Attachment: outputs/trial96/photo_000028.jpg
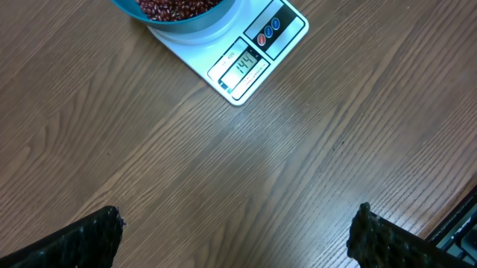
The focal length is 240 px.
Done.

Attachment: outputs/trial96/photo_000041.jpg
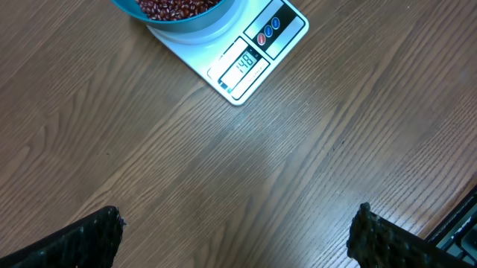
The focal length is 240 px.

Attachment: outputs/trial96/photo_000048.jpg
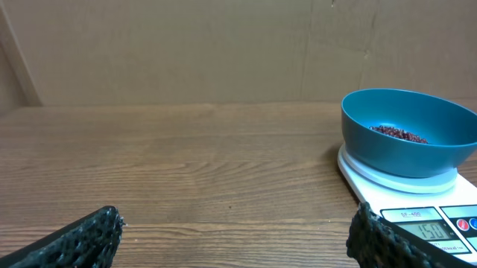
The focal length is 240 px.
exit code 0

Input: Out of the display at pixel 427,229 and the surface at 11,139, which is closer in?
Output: The display at pixel 427,229
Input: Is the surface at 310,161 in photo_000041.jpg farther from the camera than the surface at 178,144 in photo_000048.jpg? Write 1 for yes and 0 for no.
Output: 0
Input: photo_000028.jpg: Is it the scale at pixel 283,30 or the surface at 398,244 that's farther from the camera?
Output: The scale at pixel 283,30
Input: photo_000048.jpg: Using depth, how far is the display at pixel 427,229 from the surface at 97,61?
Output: Roughly 680 mm
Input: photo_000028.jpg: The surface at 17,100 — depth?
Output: Roughly 351 mm
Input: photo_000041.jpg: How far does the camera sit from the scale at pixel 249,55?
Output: Roughly 322 mm
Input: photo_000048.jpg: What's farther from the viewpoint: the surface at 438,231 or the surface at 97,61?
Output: The surface at 97,61
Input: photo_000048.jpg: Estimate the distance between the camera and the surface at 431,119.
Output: Roughly 366 mm
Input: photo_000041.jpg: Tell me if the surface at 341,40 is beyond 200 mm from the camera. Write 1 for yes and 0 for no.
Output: 1
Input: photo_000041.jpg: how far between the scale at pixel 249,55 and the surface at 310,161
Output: Roughly 165 mm
